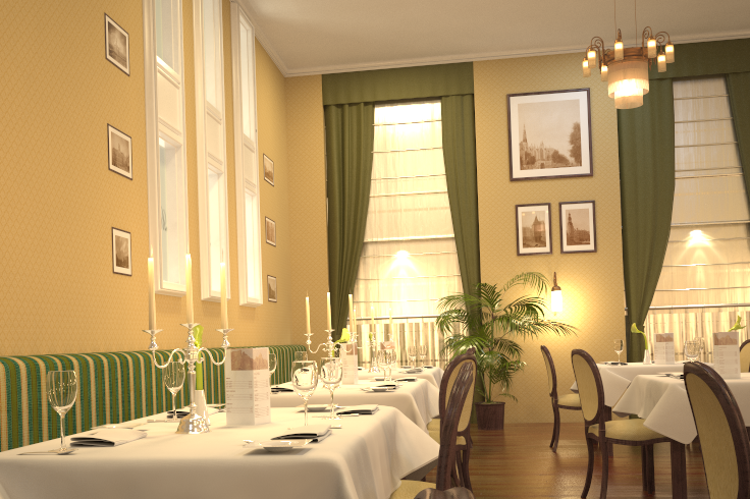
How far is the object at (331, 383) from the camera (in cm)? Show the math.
Endpoints: (335, 356), (330, 419)
True span: about 23.6 cm
Span in the image = sqrt((335 - 330)^2 + (419 - 356)^2) = 63 px
Focal length: about 900 px
Depth = focal length * true span / span in the image = 900 * 23.6 / 63 = 337.1 cm
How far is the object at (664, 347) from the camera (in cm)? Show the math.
Endpoints: (663, 333), (664, 364)
True span: about 27.7 cm
Span in the image = sqrt((664 - 663)^2 + (364 - 333)^2) = 31 px
Depth = focal length * true span / span in the image = 900 * 27.7 / 31 = 804.2 cm
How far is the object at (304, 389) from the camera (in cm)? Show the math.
Endpoints: (309, 360), (304, 426)
True span: about 21.5 cm
Span in the image = sqrt((309 - 304)^2 + (426 - 360)^2) = 66 px
Depth = focal length * true span / span in the image = 900 * 21.5 / 66 = 293.2 cm
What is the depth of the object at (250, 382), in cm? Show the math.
Endpoints: (247, 347), (249, 425)
True span: about 28.1 cm
Span in the image = sqrt((249 - 247)^2 + (425 - 347)^2) = 78 px
Depth = focal length * true span / span in the image = 900 * 28.1 / 78 = 324.2 cm
